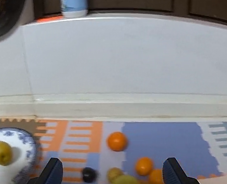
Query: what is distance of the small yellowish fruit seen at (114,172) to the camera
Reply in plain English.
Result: The small yellowish fruit seen at (114,172) appears at a camera distance of 27.5 cm.
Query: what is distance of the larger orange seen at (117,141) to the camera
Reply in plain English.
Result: The larger orange seen at (117,141) appears at a camera distance of 34.1 cm.
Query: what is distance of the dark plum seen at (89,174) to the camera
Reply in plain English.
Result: The dark plum seen at (89,174) appears at a camera distance of 27.5 cm.
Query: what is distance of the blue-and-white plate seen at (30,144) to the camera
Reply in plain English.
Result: The blue-and-white plate seen at (30,144) appears at a camera distance of 35.0 cm.
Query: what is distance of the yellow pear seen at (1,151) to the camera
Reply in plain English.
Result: The yellow pear seen at (1,151) appears at a camera distance of 28.7 cm.
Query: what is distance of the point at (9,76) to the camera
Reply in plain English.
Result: The point at (9,76) appears at a camera distance of 43.4 cm.
